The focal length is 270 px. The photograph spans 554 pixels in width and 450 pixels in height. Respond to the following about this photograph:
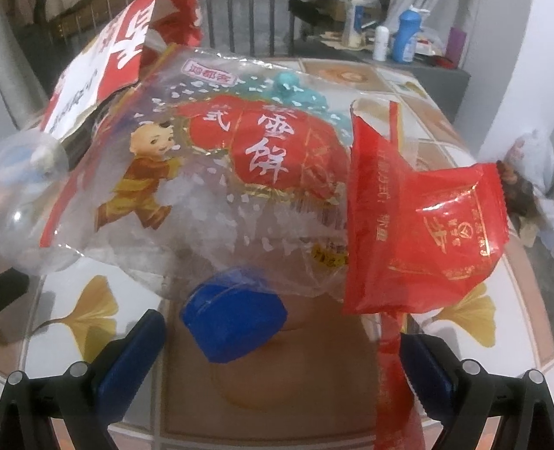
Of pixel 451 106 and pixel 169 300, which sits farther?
pixel 451 106

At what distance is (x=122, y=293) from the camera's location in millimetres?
114

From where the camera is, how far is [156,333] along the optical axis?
0.286 feet

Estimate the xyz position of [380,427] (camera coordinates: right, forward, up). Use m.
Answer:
(0.039, 0.073, -0.074)

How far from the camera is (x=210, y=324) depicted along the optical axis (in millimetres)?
68

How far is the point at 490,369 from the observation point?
8.3 cm

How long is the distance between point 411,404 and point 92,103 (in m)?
0.194

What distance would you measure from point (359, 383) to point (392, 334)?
0.024 metres

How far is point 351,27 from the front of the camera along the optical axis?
59.3 cm

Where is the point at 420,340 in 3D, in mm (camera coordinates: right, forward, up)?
(47, 74, -37)

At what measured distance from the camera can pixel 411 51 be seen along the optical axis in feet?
1.832

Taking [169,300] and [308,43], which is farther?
[308,43]

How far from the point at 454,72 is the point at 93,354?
1.089m

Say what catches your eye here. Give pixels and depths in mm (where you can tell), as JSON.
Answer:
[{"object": "narrow red strip", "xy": [394, 414], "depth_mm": 74}, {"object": "glossy red pouch", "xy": [427, 239]}, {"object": "crinkled clear wrapper", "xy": [200, 196]}, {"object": "blue cap", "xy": [232, 322], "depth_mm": 68}]

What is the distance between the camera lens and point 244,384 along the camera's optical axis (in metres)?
0.090

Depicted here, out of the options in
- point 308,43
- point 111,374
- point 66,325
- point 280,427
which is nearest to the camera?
point 111,374

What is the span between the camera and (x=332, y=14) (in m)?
1.018

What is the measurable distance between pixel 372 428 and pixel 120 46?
0.697 feet
